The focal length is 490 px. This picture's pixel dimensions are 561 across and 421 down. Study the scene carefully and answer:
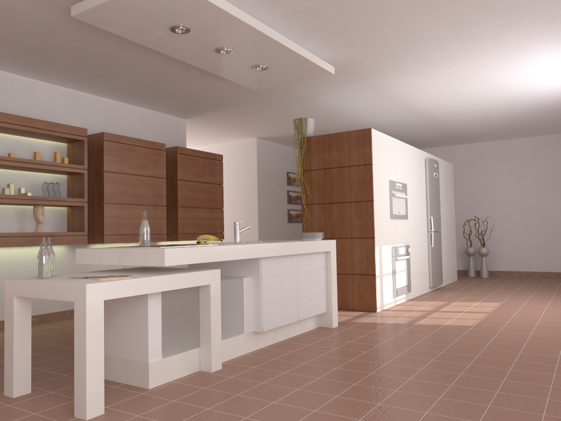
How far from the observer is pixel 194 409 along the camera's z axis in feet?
7.96

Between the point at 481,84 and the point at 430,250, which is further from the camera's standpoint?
the point at 430,250

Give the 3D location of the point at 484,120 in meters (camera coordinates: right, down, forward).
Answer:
(3.07, -1.35, 7.32)

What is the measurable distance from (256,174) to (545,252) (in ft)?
17.2

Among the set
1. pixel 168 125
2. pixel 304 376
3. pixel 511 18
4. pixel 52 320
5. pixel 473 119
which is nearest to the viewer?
pixel 304 376

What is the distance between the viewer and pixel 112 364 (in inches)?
116

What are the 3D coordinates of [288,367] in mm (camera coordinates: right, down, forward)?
(52, 1018, 3151)

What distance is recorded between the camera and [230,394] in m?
2.65

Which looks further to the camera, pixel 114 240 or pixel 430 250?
pixel 430 250

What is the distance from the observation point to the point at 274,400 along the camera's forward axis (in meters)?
2.54

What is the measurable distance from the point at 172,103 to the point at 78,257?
3.29m

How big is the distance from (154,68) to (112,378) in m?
3.00

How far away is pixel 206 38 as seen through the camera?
3.68 metres

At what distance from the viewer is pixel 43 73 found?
481 centimetres

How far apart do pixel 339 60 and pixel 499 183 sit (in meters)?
5.63

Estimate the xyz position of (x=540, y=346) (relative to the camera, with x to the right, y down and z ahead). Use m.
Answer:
(1.92, 1.00, 3.58)

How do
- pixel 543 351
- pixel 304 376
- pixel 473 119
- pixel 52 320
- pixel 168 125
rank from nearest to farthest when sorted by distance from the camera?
1. pixel 304 376
2. pixel 543 351
3. pixel 52 320
4. pixel 168 125
5. pixel 473 119

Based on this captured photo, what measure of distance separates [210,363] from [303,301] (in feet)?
3.93

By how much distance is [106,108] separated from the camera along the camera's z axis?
571cm

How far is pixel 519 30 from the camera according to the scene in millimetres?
4012

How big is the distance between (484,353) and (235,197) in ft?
18.6

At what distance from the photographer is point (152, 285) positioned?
269 cm

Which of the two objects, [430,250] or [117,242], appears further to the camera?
[430,250]
